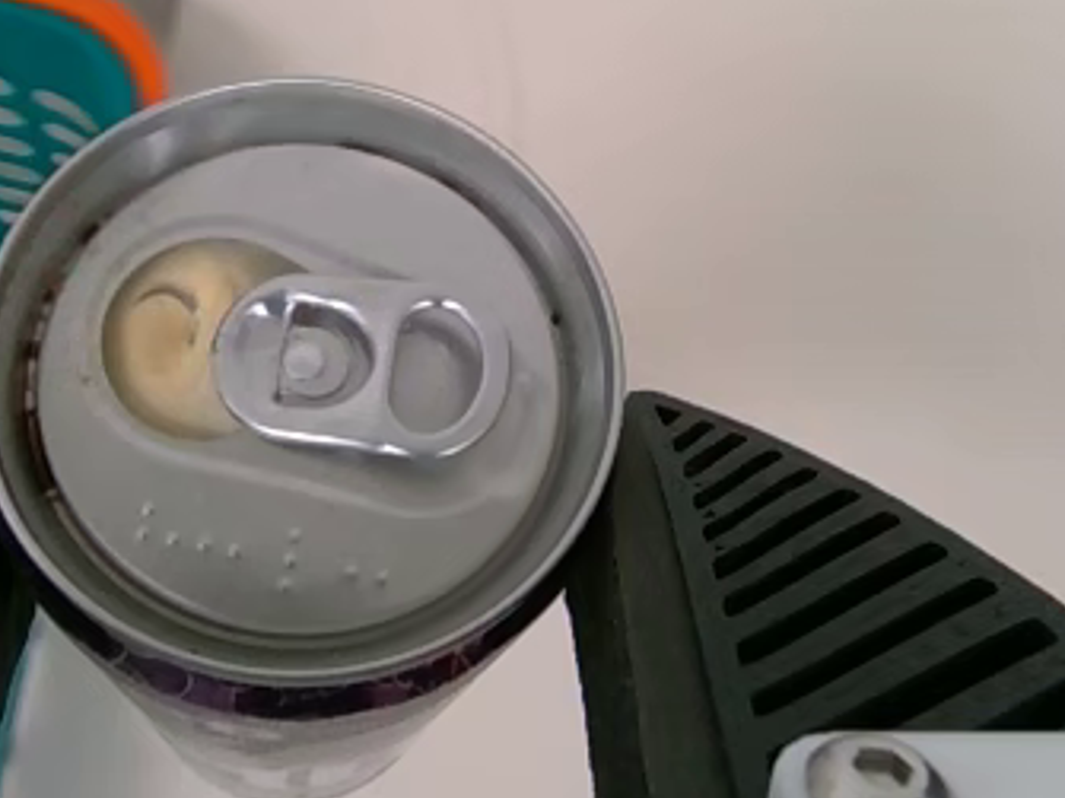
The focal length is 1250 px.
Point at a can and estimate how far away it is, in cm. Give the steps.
Location: (297, 357)
Edge pixels: (62, 628), (523, 168)
Apparent size = √((523 - 62)² + (628 - 168)²) = 651 px
True size ≈ 5.9 cm
Distance from the camera = focal length × true size / apparent size = 1250 × 5.9 / 651 = 11.3 cm
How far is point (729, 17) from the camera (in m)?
0.444
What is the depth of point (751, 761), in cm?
7.9
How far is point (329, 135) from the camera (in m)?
0.121
